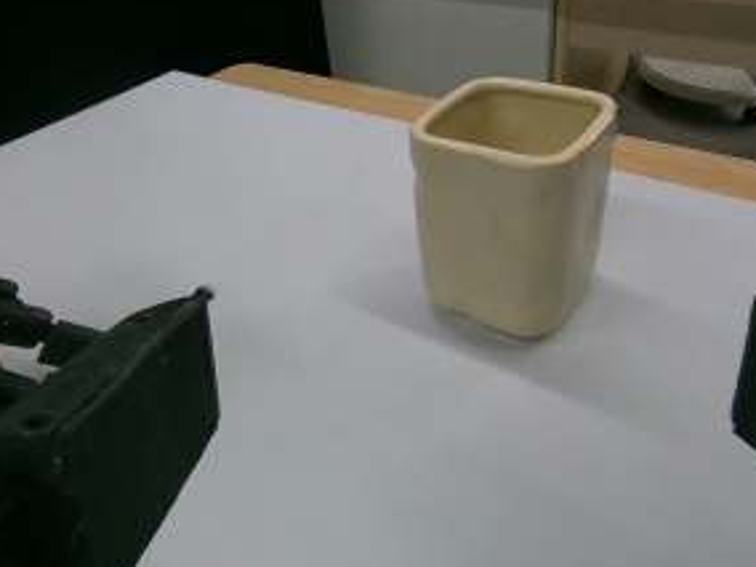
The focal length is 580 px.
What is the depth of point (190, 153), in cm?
50.9
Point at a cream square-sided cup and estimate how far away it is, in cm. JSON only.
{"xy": [512, 203], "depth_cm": 24.8}
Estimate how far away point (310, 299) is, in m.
0.346
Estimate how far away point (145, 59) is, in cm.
142.2
